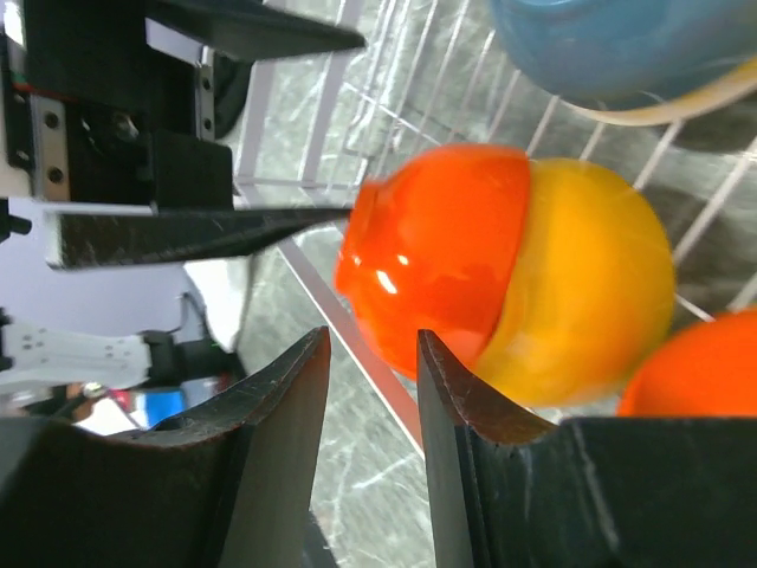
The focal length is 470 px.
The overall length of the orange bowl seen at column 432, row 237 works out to 3.6 inches.
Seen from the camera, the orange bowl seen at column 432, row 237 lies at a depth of 6.4 inches.
